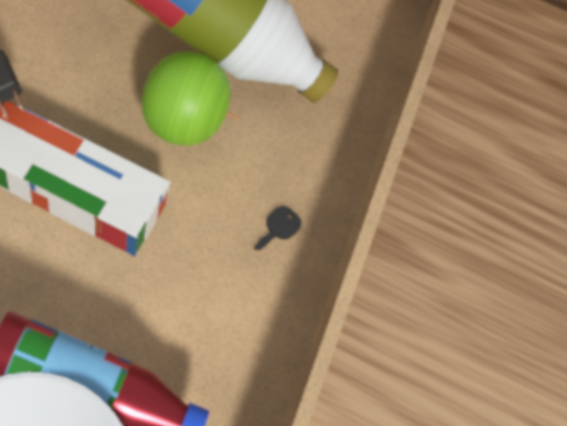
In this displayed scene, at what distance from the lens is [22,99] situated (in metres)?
0.768

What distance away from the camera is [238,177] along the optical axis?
771 millimetres

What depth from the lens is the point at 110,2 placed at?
32.05 inches

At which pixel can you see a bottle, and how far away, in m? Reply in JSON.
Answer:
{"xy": [100, 376], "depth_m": 0.615}

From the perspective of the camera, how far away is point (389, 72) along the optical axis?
0.827 m

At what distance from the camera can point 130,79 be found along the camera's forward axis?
0.789 m

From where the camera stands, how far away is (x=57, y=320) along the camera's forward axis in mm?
704

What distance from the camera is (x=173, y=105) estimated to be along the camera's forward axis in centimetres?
72.0
